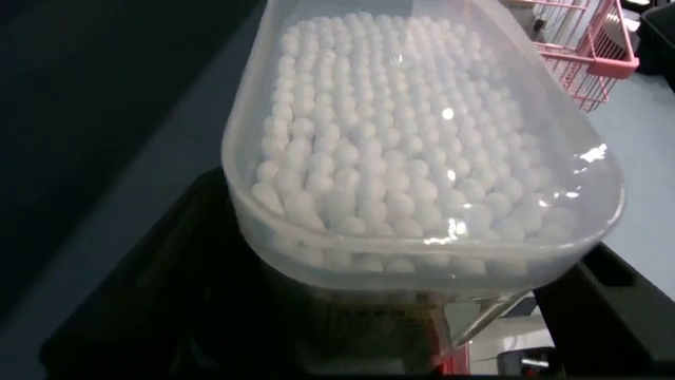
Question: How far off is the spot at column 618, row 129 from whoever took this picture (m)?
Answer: 1.57 m

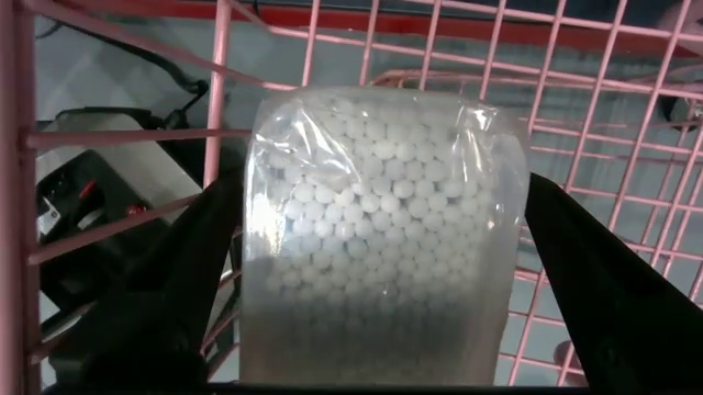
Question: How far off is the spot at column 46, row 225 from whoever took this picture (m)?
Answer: 0.71 m

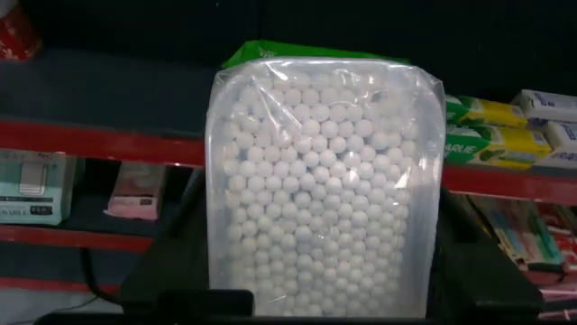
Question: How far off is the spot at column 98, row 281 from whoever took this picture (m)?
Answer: 1.03 m

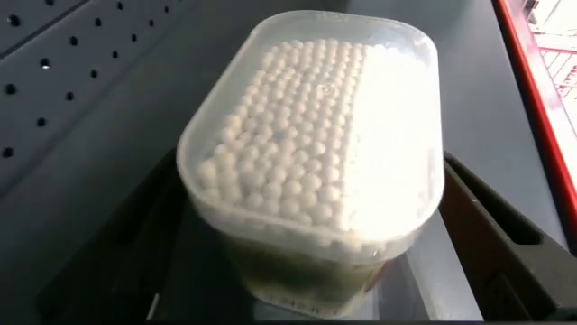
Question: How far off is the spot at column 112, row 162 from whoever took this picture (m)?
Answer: 0.19 m

